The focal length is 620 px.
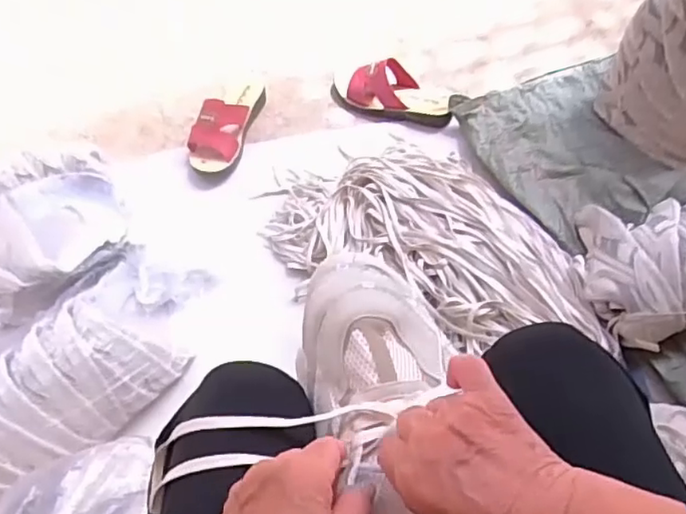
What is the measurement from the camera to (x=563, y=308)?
2.690 feet

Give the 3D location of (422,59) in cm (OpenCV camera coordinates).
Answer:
(15.9, -39.6, 123.5)

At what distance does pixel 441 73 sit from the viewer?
121.0cm

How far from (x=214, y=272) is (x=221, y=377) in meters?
0.508

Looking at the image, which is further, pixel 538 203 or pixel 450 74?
pixel 450 74

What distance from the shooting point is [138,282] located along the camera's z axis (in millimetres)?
876

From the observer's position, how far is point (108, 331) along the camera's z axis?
0.780 metres

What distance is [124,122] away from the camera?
1.135 m

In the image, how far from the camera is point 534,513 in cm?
27.8

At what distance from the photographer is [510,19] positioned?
53.37 inches

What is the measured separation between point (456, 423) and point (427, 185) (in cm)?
63.8

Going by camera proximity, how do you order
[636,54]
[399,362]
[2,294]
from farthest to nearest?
[636,54] → [2,294] → [399,362]

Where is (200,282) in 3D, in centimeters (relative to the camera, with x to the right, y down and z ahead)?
(-21.5, 3.9, 93.1)

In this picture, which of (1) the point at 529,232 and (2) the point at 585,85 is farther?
(2) the point at 585,85

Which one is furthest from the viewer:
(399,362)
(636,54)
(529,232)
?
(636,54)

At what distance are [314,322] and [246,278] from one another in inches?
20.30

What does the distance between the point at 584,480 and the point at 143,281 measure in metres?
0.709

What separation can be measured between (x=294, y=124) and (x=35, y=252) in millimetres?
534

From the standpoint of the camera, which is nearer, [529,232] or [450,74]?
[529,232]

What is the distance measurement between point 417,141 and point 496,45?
314mm

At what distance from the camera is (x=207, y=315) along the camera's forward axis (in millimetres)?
924

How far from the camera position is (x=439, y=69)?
1216 mm

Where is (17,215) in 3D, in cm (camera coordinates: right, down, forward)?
(-44.1, -5.7, 83.2)
